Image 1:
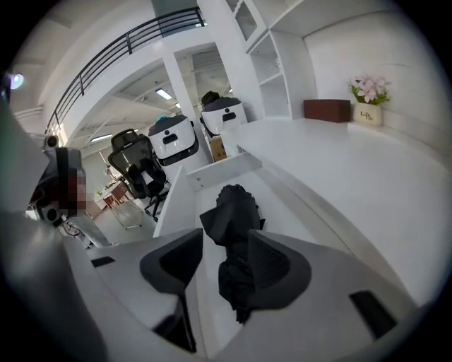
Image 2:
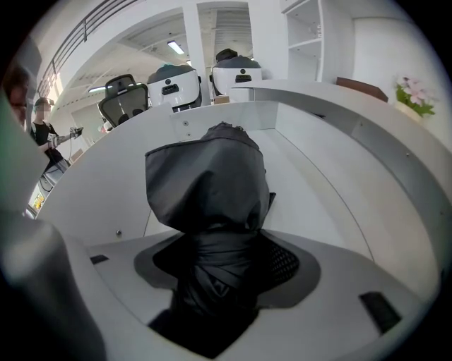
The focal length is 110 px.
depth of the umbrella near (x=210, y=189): 7.9 centimeters
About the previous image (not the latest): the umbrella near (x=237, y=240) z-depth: 15.7 centimeters
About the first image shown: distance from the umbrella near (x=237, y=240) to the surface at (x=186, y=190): 22.2 centimeters
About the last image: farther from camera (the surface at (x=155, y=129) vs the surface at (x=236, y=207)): the surface at (x=155, y=129)
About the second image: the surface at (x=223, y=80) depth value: 89.7 centimeters
